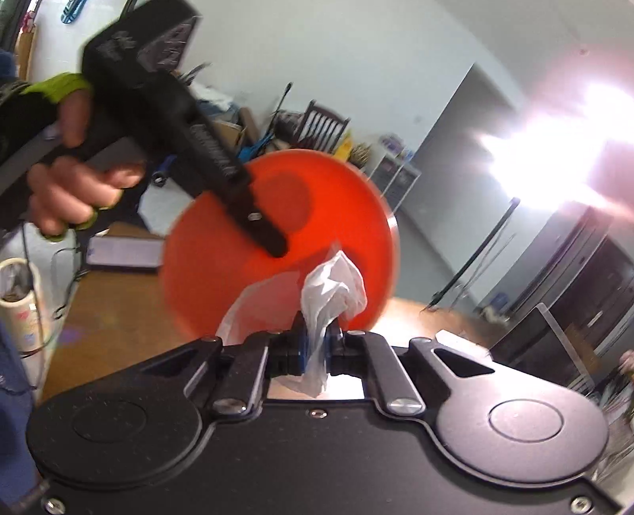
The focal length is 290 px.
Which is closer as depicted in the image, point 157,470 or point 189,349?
point 157,470

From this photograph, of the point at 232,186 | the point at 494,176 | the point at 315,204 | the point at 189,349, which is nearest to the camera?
the point at 189,349

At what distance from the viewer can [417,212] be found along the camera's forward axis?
4.405 metres

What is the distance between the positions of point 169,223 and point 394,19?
2815 mm

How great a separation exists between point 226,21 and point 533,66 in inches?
130.07

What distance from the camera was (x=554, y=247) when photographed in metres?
2.900

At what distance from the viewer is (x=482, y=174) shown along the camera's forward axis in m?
3.456

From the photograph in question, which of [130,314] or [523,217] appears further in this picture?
[523,217]

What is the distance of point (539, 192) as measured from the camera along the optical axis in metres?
0.957

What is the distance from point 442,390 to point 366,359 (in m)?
0.028

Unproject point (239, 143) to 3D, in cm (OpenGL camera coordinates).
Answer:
(-64.6, 95.3, -230.7)

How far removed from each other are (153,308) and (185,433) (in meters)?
0.417

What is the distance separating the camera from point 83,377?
9.99 inches

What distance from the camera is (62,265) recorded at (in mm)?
794

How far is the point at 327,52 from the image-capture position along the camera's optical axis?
2347 mm

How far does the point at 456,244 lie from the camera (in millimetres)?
3672

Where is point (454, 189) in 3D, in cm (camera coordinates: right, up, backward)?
(195.7, 95.8, -383.9)

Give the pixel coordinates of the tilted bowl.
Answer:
(343, 204)
